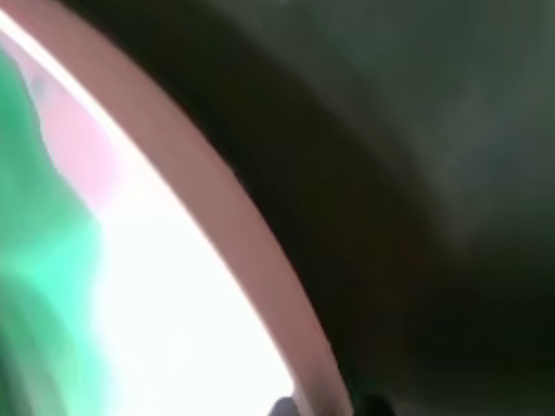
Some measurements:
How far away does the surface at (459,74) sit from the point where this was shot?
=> Roughly 0.085 m.
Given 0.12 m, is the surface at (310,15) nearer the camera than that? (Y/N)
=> Y.
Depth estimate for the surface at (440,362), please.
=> Roughly 0.103 m.
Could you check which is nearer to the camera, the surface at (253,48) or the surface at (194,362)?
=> The surface at (253,48).
